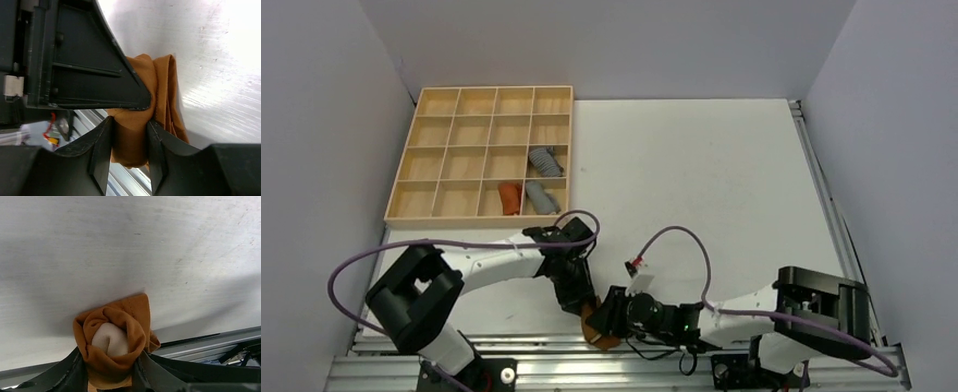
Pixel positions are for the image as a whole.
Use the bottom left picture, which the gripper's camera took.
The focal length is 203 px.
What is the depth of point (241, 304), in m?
0.194
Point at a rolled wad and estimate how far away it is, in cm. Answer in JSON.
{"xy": [114, 330], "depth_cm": 12.1}
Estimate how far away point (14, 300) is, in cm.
10.2
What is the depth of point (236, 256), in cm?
12.9
